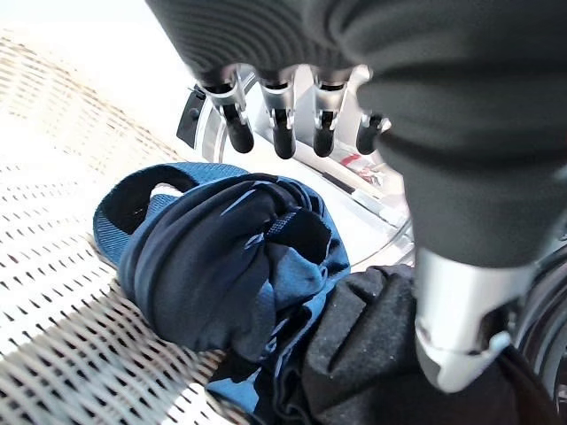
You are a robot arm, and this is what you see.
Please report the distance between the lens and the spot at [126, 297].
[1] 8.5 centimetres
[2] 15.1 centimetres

[2] 15.1 centimetres

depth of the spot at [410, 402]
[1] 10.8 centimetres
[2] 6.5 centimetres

[1] 10.8 centimetres

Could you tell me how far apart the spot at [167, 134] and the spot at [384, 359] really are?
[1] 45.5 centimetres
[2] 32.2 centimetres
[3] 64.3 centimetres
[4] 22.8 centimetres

[4] 22.8 centimetres

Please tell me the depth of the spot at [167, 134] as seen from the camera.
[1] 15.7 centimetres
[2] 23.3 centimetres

[2] 23.3 centimetres

